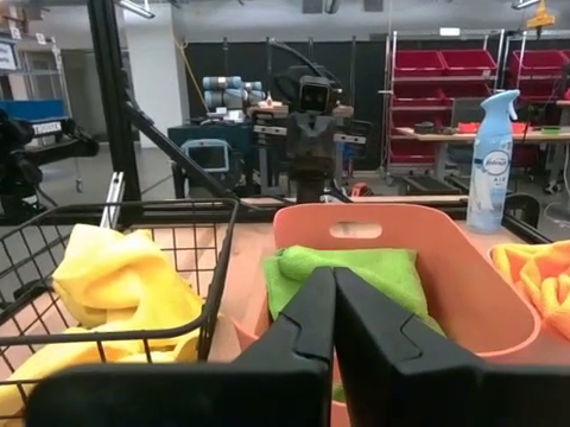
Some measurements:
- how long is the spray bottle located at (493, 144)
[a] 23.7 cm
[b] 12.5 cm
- [a]
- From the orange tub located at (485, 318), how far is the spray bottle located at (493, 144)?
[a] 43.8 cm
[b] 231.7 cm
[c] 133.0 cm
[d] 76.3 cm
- [a]
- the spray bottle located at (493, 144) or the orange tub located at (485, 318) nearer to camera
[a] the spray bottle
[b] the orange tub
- [b]
